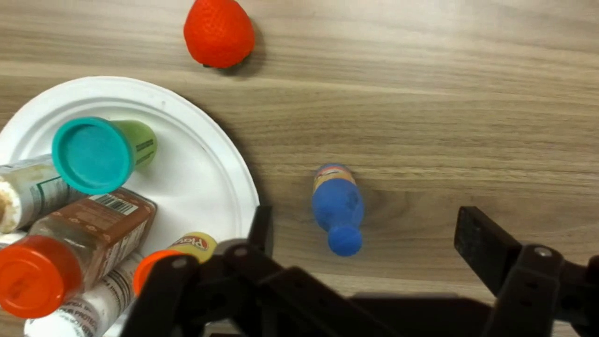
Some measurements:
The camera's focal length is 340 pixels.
**Pixel (14, 273) and the teal-lidded tub at (93, 155): which of them is farther from the lens?**
The teal-lidded tub at (93, 155)

**Would you say the red ball at (219, 34) lies more than 9.1 centimetres from where the camera is?**
Yes

**So how far away from us is pixel (50, 86) in this picture in centimeters?**
26.8 centimetres

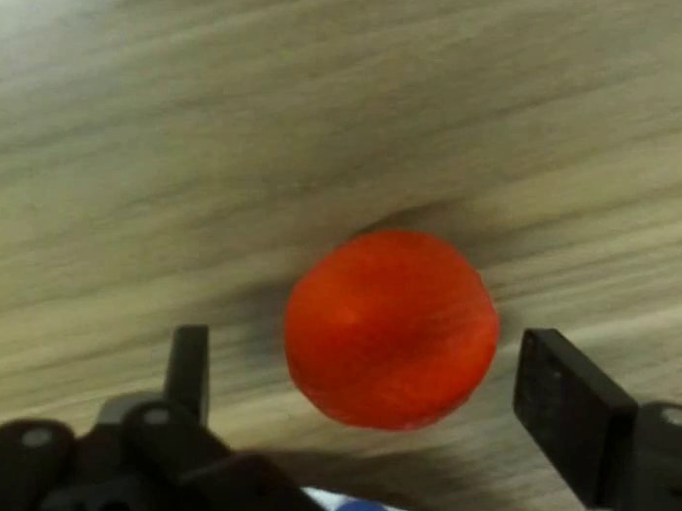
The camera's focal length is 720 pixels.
**The red-orange ball at (392, 329) and pixel (655, 173): which of them is farther from the lens?**
Pixel (655, 173)

**Would you say pixel (388, 500) lies more than 30 centimetres from where the camera is?**
No

**So how far away from us is pixel (231, 198) in this picture in centimeters?**
17.1 centimetres

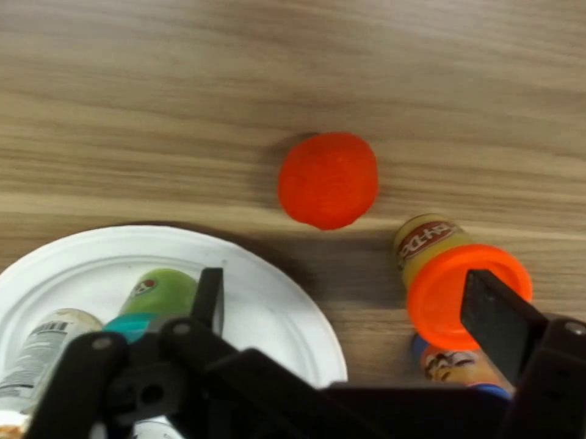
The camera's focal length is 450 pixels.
**The white plate at (270, 317) and the yellow tub at (429, 244): which of them is farther from the lens?**
The white plate

**Would you say the orange plushie at (328, 180) lies more than 30 centimetres from where the camera is?**
No

**So how far away from us is pixel (88, 294) in this picture in centimeters?**
24.3 centimetres

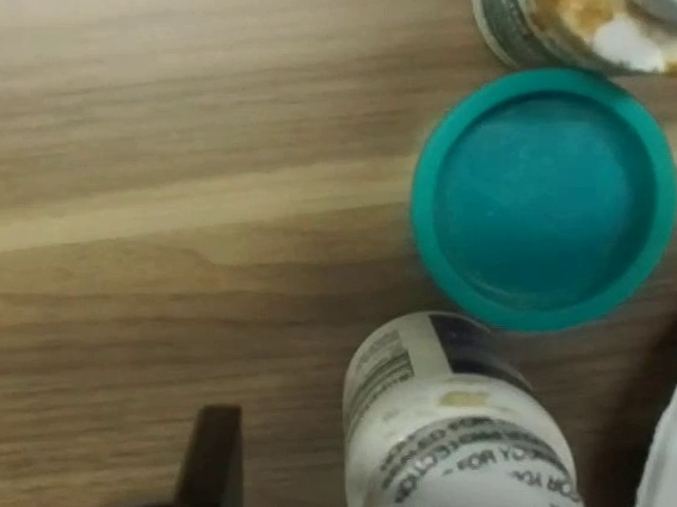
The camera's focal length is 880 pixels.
**The teal-lidded tub at (547, 203) and pixel (328, 328): which of them is farther from the lens?**
Pixel (328, 328)

**Would you say pixel (325, 60) lies more than 30 centimetres from where the camera is?**
No

**So how far away from us is pixel (543, 447) in this picture in centimeters?**
15.9 centimetres

